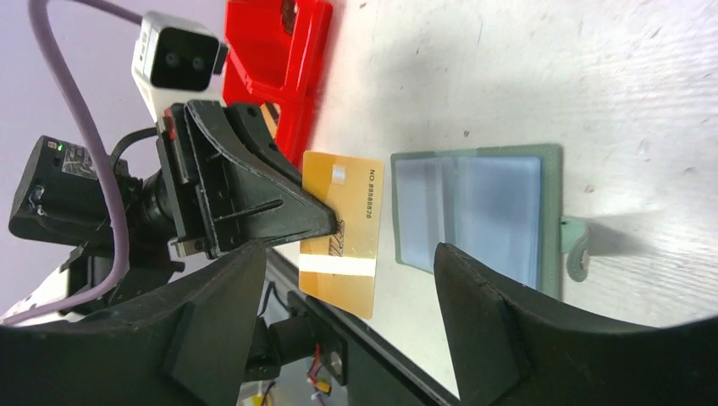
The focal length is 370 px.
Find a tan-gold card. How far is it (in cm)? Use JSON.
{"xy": [342, 179], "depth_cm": 19.7}
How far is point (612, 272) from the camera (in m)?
0.194
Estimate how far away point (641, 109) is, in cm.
17.4
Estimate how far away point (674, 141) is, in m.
0.165
